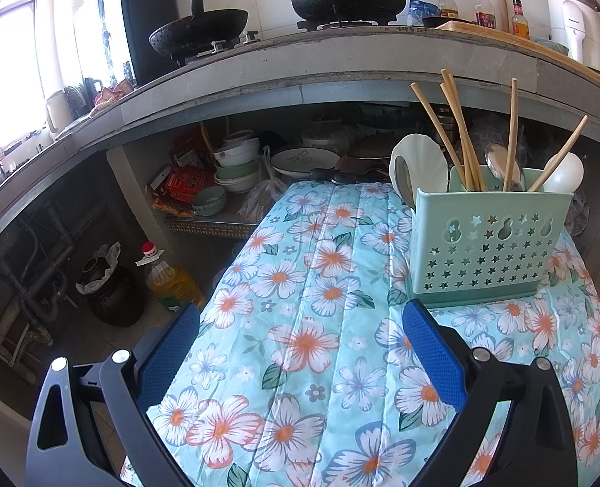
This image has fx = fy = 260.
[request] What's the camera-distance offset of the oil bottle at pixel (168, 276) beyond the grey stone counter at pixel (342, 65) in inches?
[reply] 19.2
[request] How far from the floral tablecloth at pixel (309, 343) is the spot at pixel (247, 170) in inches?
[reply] 24.1
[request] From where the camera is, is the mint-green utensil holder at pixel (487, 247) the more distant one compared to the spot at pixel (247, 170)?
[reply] No
